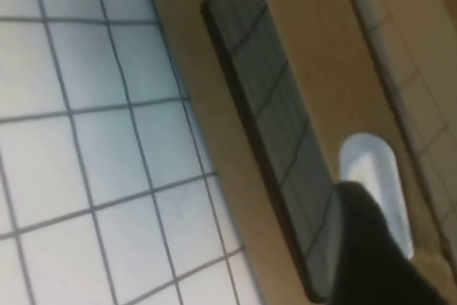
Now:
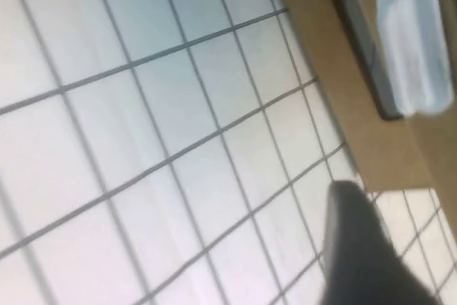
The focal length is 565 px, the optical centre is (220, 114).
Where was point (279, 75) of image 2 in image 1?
[200, 244]
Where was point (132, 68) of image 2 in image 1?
[20, 237]
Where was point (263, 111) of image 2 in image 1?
[176, 284]
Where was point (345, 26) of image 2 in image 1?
[272, 198]
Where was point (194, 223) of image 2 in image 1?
out of view
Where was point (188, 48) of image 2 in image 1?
[93, 213]
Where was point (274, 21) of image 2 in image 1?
[201, 184]
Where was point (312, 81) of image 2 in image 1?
[239, 250]
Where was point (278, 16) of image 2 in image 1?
[206, 179]
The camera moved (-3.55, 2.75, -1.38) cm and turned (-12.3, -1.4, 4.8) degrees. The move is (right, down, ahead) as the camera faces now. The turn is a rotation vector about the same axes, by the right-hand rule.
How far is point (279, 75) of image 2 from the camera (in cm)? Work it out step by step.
Match in image 1: (200, 244)
Lens distortion: small
With the camera's turn undone = (200, 244) rotated by (12.3, 1.4, -4.8) degrees = (220, 121)
Disparity in x = 220 - 279 = -59 px
Pixels from centre = 220 - 220 = 0 px
Depth = (focal length * move right - pixels from centre * move ahead) / disparity = (565 * (-3.55) - 0 * (-1.38)) / (-59) = (-2005.75 - 0) / (-59) = -2005.75 / (-59) = 34.0 cm
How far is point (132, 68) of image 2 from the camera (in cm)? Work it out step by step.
Match in image 1: (20, 237)
Lens distortion: small
With the camera's turn undone = (20, 237) rotated by (12.3, 1.4, -4.8) degrees = (46, 129)
Disparity in x = 46 - 132 = -86 px
Pixels from centre = 46 - 220 = -174 px
Depth = (focal length * move right - pixels from centre * move ahead) / disparity = (565 * (-3.55) - (-174) * (-1.38)) / (-86) = (-2005.75 - 240.12) / (-86) = -2245.87 / (-86) = 26.1 cm
